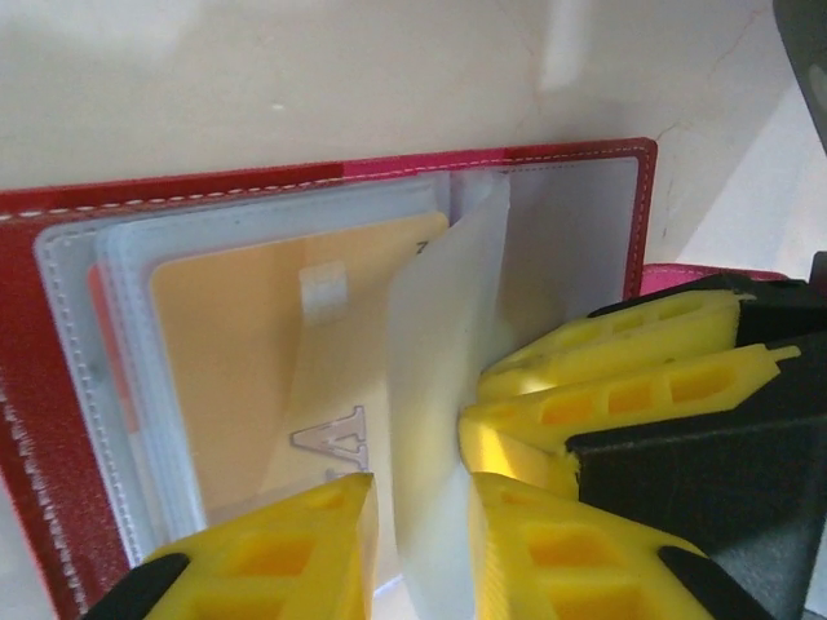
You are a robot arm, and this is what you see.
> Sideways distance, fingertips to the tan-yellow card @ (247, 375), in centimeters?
left: 3.1
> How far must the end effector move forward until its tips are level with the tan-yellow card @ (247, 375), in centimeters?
0.6
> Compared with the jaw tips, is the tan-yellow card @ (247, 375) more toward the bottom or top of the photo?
top
